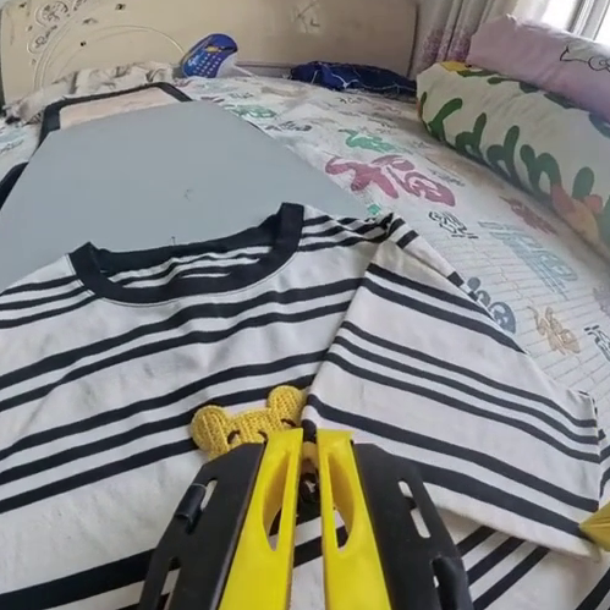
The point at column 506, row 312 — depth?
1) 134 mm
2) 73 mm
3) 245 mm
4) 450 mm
4
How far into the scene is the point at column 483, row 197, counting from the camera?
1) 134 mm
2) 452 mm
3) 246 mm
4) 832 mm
4
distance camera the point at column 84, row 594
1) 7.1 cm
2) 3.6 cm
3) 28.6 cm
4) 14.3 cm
4
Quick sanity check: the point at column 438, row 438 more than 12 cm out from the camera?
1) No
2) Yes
2
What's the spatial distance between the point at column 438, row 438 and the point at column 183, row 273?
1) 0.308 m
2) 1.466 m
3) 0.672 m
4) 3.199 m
1
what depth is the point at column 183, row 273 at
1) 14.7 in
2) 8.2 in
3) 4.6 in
1
